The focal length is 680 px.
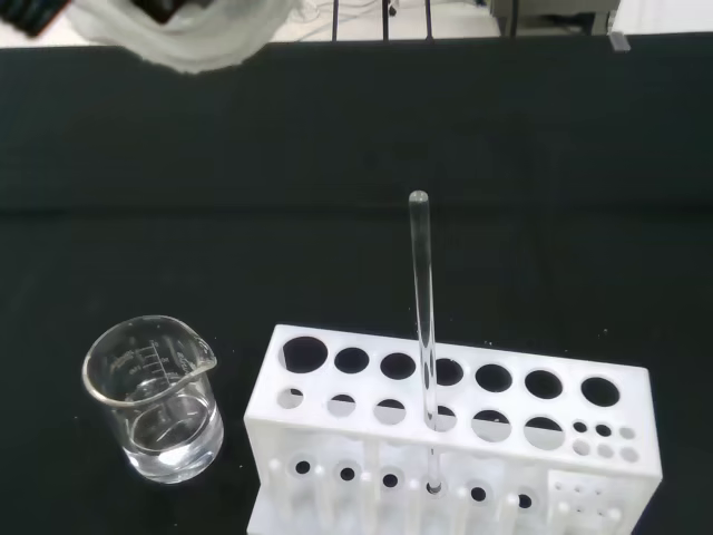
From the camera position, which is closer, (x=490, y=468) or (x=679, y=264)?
(x=490, y=468)

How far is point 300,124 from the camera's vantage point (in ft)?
2.453

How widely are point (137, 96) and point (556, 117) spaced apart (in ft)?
1.560

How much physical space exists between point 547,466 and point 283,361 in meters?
0.165

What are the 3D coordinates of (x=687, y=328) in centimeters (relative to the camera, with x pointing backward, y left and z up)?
(-53.4, -25.5, -4.6)

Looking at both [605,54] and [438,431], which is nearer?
[438,431]

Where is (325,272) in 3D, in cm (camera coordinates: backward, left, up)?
(-58.8, 2.9, -0.3)

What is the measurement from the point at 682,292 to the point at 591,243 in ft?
0.276

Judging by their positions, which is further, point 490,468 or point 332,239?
point 332,239

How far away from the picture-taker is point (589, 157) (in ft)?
2.262

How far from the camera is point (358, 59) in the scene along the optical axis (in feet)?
2.765

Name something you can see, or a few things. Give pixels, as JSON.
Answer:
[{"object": "glass rod", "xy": [422, 322]}]

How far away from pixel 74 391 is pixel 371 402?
249 millimetres

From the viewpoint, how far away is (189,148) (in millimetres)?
723

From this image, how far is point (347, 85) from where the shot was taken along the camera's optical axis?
0.802 metres

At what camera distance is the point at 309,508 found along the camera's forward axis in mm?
433

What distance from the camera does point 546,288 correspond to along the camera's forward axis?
0.567 meters

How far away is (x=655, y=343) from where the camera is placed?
0.524 meters
